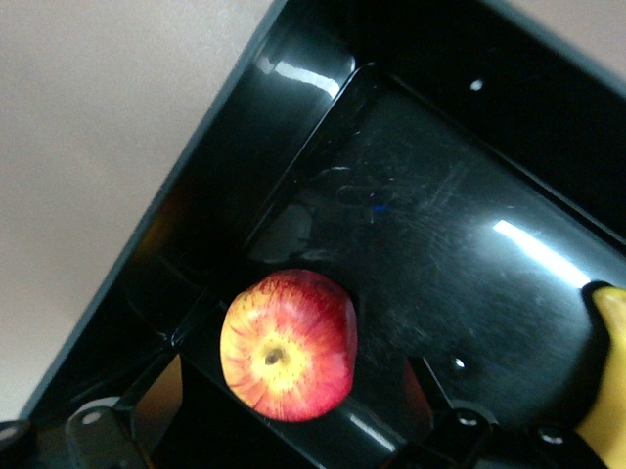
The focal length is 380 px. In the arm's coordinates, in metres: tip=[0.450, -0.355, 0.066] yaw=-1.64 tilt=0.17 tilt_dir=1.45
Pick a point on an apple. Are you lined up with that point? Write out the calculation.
Apple: at (288, 341)
Where the gripper would land: (294, 377)
Offset right in the image ≈ -0.002 m
Offset up in the image ≈ 0.016 m
Image right, in the arm's axes = (cos(yaw), sin(yaw)) = (cos(-1.64), sin(-1.64)) = (-0.069, -0.998)
Image up, in the arm's axes = (-sin(yaw), cos(yaw)) = (0.998, -0.069)
Move = offset right * image right + offset up * image up = -0.002 * (-0.069, -0.998) + 0.016 * (0.998, -0.069) = (0.016, 0.001) m
New position = tip + move = (0.450, -0.355) + (0.016, 0.001) = (0.466, -0.354) m
Length of the move = sqrt(0.016^2 + 0.001^2) = 0.016 m
Lined up (within 0.02 m)? 0.016 < 0.02, so yes
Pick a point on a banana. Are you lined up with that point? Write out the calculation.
Banana: at (601, 429)
Where the gripper would land: (294, 377)
Offset right in the image ≈ 0.148 m
Offset up in the image ≈ -0.039 m
Image right, in the arm's axes = (cos(yaw), sin(yaw)) = (cos(-1.64), sin(-1.64)) = (-0.069, -0.998)
Image up, in the arm's axes = (-sin(yaw), cos(yaw)) = (0.998, -0.069)
Move = offset right * image right + offset up * image up = 0.148 * (-0.069, -0.998) + (-0.039) * (0.998, -0.069) = (-0.049, -0.145) m
New position = tip + move = (0.450, -0.355) + (-0.049, -0.145) = (0.401, -0.500) m
Length of the move = sqrt((-0.049)^2 + (-0.145)^2) = 0.153 m
Lined up (within 0.02 m)? 0.153 >= 0.02, so no
